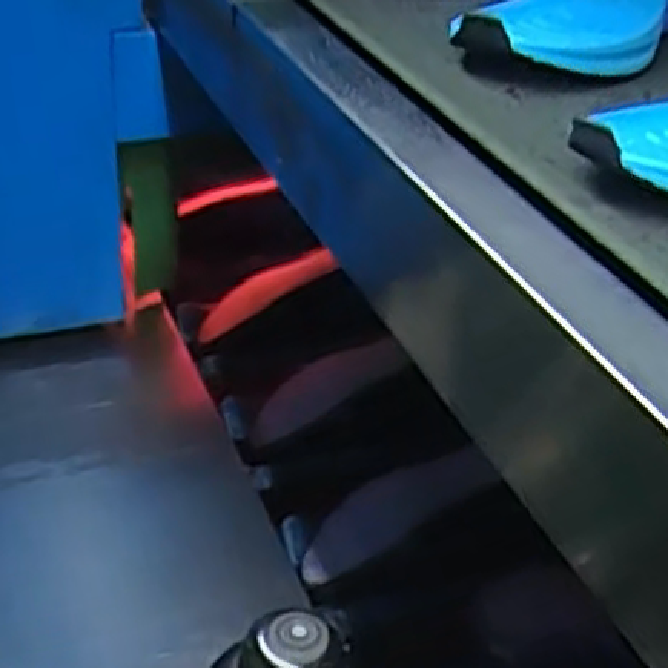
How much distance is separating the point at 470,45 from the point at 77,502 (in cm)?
49.0

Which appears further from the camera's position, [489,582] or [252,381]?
[252,381]

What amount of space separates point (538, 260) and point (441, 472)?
48.3 centimetres

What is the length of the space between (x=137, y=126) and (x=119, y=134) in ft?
0.055

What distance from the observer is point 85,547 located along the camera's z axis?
2.998ft

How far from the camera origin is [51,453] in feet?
3.090

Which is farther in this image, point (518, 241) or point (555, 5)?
point (555, 5)

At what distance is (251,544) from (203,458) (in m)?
0.084

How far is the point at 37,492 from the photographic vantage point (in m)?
0.911

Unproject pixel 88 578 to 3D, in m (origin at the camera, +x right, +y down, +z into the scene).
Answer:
(-0.195, 0.194, 0.909)

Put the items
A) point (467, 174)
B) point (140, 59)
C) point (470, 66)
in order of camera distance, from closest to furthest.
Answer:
point (467, 174) → point (470, 66) → point (140, 59)

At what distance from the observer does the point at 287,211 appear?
127.1cm

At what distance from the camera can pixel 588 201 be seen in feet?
1.759

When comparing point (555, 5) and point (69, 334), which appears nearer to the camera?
point (555, 5)

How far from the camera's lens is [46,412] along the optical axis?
1.001 meters

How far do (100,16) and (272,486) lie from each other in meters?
0.423

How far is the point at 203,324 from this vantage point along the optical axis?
45.74 inches

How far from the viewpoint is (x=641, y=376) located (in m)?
0.410

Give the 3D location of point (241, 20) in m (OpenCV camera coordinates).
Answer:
(-0.061, -0.207, 0.749)

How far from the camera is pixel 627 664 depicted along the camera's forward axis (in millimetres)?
798

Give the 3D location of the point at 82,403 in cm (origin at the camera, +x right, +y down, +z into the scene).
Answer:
(-22.1, 6.0, 100.1)

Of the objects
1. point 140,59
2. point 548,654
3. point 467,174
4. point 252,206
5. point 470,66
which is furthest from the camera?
point 252,206

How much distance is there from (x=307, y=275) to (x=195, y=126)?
238 millimetres
